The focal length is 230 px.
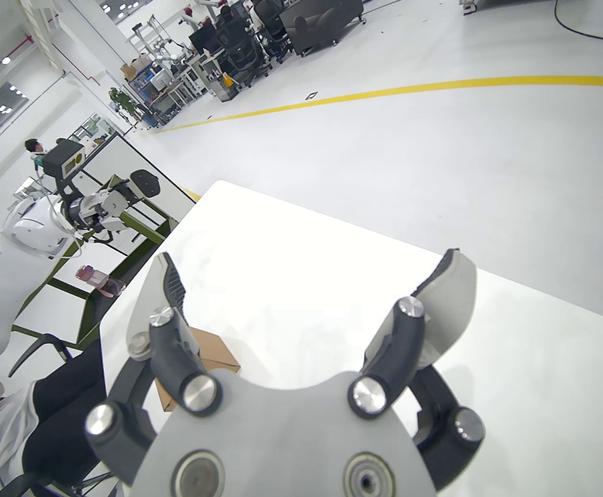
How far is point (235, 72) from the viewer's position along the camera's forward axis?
11.676 ft

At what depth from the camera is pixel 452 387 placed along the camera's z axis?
0.21 meters

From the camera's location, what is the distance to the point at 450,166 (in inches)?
42.29

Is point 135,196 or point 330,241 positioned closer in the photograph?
point 330,241

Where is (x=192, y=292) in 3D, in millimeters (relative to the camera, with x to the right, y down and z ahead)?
(-229, 126, 506)

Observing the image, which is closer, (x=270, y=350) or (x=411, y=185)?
(x=270, y=350)

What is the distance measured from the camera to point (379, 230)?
3.547 ft

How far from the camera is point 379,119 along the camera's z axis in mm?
1552

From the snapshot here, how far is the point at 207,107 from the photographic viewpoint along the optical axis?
13.990 ft

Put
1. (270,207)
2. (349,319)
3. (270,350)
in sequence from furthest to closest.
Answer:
(270,207) → (270,350) → (349,319)

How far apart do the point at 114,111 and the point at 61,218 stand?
22.881 feet

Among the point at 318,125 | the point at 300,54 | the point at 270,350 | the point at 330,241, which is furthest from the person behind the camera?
the point at 300,54

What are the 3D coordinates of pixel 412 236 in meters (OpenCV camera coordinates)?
(0.532, -0.002, 0.980)

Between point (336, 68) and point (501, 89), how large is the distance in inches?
70.03

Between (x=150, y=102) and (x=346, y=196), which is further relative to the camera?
(x=150, y=102)

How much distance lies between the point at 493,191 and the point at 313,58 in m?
3.12

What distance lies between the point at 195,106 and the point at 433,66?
477.7 centimetres

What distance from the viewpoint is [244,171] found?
2065mm

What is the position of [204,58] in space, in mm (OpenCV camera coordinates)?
(-1471, -2955, 3567)

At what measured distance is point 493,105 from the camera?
3.740 ft

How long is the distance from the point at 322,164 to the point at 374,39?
203.6 cm

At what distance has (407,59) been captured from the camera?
1836 mm

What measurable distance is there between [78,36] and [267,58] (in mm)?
4149
